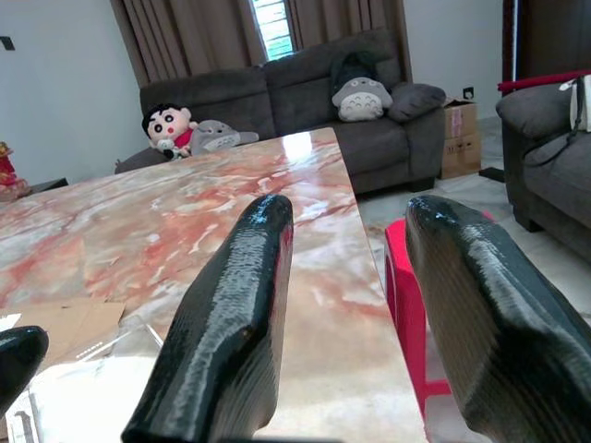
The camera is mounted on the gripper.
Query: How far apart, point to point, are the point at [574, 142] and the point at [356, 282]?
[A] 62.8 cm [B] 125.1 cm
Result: [B]
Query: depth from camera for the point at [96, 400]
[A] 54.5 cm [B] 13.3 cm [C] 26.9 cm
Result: [C]
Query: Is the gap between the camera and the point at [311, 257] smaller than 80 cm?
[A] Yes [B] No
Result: [A]
